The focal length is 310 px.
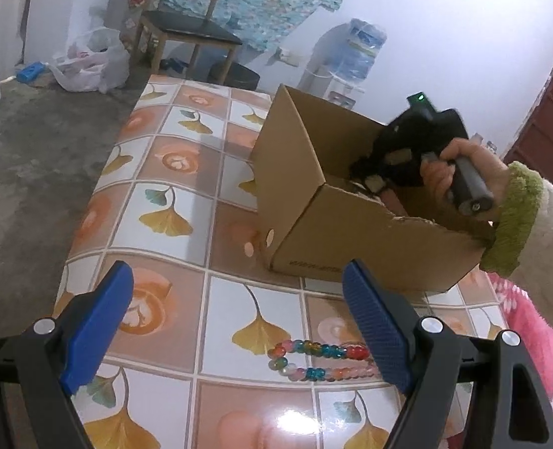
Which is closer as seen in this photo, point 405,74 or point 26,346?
point 26,346

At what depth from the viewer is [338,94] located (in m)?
1.805

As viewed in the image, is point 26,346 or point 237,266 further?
point 237,266

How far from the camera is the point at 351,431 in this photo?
21.4 cm

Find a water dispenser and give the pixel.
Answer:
(352,58)

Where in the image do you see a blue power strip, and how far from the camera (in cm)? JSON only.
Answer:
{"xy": [29, 71], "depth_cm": 97.0}

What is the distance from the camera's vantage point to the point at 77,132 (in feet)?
3.093

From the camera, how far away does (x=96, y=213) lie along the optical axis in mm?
279

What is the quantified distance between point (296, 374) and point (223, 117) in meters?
0.405

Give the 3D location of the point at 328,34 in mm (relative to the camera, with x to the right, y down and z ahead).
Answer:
(374, -1207, 1694)

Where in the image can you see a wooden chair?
(187, 15)

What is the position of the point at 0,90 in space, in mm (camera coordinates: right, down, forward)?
(-1230, -562, 859)

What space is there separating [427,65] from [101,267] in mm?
2394

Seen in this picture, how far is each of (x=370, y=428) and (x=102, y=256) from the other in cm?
28.3

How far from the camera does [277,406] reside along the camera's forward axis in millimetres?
209

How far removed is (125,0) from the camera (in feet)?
4.109

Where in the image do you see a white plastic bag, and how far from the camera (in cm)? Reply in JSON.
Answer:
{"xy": [91, 60], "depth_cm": 107.1}

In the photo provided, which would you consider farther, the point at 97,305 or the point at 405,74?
the point at 405,74

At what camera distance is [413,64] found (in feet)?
6.078

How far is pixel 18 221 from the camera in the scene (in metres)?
0.622

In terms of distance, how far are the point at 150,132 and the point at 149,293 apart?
252mm

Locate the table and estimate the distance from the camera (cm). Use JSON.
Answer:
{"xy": [157, 176], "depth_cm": 32.2}
